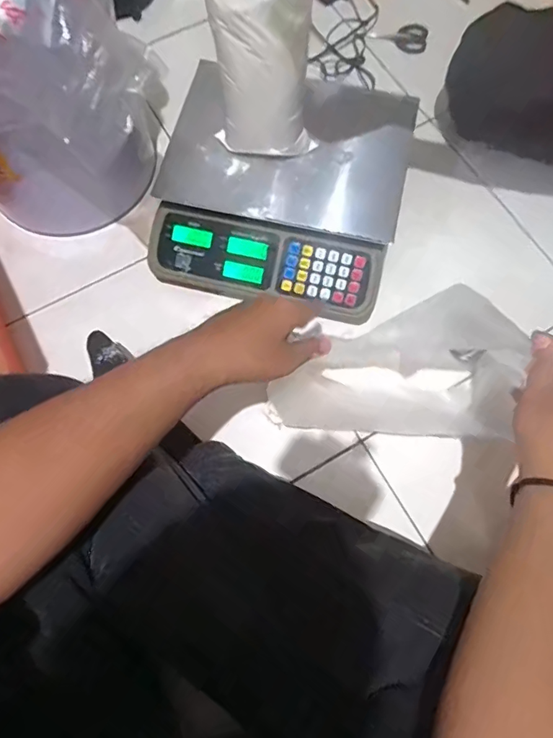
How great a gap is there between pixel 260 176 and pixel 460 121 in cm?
35.6

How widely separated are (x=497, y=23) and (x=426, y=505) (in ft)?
2.215

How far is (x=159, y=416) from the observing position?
0.384 metres

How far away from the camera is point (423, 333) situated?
63.9 cm

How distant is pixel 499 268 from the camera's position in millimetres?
705

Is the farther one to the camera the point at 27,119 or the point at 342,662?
the point at 27,119

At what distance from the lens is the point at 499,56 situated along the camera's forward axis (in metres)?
0.676

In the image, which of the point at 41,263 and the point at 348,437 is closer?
the point at 348,437

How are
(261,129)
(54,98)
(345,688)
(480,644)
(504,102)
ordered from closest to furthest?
(480,644) < (345,688) < (54,98) < (261,129) < (504,102)

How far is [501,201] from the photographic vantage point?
73.3 centimetres

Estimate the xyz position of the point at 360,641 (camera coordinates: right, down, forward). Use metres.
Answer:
(0.072, 0.233, 0.399)

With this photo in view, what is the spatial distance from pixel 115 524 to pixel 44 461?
0.347ft

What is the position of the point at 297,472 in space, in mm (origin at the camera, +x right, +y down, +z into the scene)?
(28, 136, 614)

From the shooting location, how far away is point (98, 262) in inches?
28.49

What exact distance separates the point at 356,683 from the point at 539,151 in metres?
0.759

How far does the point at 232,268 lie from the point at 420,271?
279 mm

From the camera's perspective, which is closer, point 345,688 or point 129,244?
point 345,688

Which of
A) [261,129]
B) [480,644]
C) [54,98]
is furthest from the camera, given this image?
[261,129]

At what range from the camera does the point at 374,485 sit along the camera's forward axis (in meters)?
0.601

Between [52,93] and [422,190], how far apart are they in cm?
52.1

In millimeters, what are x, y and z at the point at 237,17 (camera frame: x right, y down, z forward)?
(-38, -348, 462)

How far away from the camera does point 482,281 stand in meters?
0.697

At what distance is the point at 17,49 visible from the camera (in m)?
0.402
